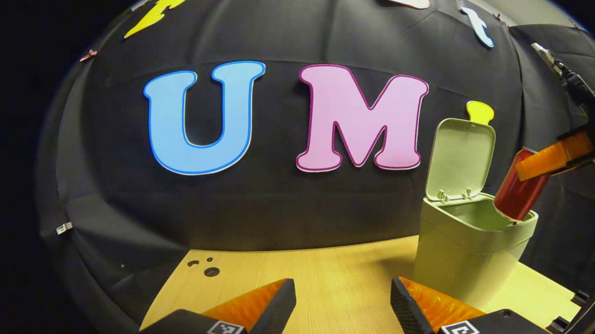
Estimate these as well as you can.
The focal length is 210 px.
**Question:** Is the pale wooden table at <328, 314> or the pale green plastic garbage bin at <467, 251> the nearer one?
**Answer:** That's the pale green plastic garbage bin.

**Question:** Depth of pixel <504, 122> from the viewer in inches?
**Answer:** About 20.8 in from the camera.

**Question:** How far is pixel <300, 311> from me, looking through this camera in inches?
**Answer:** Roughly 14.6 in from the viewpoint.

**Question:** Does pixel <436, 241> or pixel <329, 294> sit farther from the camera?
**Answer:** Pixel <329, 294> sits farther back.

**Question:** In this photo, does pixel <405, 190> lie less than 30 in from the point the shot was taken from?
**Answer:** yes

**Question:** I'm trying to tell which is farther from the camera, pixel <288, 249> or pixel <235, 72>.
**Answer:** The more distant is pixel <288, 249>.

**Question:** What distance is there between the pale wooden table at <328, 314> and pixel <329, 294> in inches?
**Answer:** It comes to 2.9 in.

